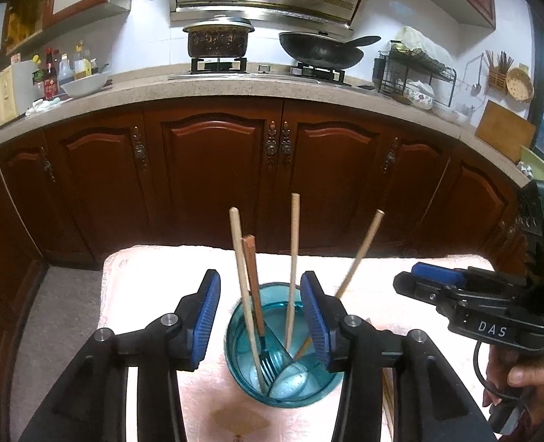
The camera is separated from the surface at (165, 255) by 13.6 inches.
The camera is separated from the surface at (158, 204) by 28.3 inches.
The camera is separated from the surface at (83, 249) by 30.3 inches.
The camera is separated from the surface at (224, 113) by 22.7 inches.
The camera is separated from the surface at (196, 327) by 3.0 inches.
